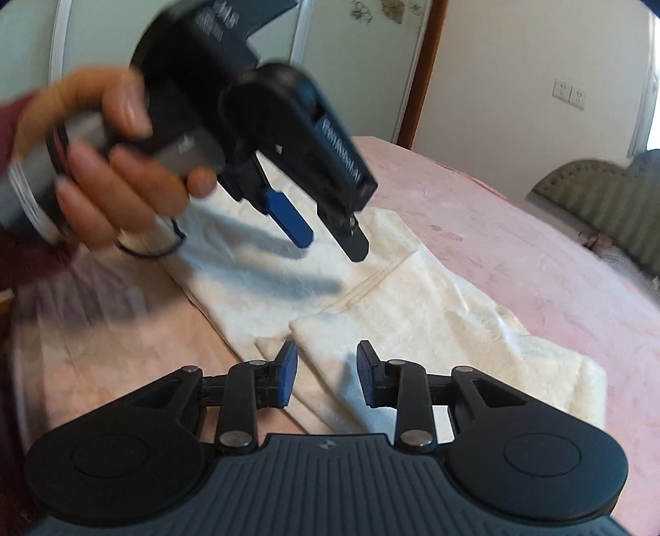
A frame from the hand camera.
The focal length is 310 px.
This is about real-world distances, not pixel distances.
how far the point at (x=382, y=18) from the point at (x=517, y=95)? roughly 29.9 inches
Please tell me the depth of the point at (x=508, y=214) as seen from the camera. roughly 21.8 inches
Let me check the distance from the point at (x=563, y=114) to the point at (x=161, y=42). roughly 63.7 inches
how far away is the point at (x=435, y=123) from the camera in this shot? roughly 59.7 inches
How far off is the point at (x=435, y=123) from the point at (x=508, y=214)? roughly 48.8 inches
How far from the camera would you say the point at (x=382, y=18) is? roughly 41.9 inches
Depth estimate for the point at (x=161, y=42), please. roughly 3.5 inches
